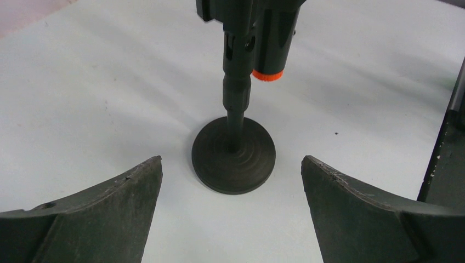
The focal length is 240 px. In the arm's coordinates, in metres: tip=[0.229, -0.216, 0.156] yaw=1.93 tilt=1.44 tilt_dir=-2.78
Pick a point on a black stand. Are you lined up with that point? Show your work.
Black stand: at (233, 148)
Spot straight below the gripper: (232, 216)
Error right in the image ≈ 0.002 m
Error up in the image ≈ 0.075 m
Image right, in the arm's axes = (cos(yaw), sin(yaw)) = (cos(1.93), sin(1.93)) = (-0.352, 0.936)
Image up, in the arm's axes = (-sin(yaw), cos(yaw)) = (-0.936, -0.352)
Move = error right * image right + error up * image up = 0.002 * (-0.352, 0.936) + 0.075 * (-0.936, -0.352) = (-0.071, -0.025) m
New position = tip + move = (0.229, -0.216) + (-0.071, -0.025) = (0.158, -0.241) m
Length of the move = sqrt((-0.071)^2 + (-0.025)^2) = 0.075 m
Lined up (within 0.02 m)? 0.075 >= 0.02, so no
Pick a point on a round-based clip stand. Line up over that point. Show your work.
Round-based clip stand: at (233, 172)
Spot straight below the gripper: (232, 216)
Error right in the image ≈ 0.001 m
Error up in the image ≈ 0.049 m
Image right, in the arm's axes = (cos(yaw), sin(yaw)) = (cos(1.93), sin(1.93)) = (-0.352, 0.936)
Image up, in the arm's axes = (-sin(yaw), cos(yaw)) = (-0.936, -0.352)
Move = error right * image right + error up * image up = 0.001 * (-0.352, 0.936) + 0.049 * (-0.936, -0.352) = (-0.046, -0.016) m
New position = tip + move = (0.229, -0.216) + (-0.046, -0.016) = (0.183, -0.232) m
Length of the move = sqrt((-0.046)^2 + (-0.016)^2) = 0.049 m
Lined up already (within 0.02 m)? 0.049 >= 0.02, so no
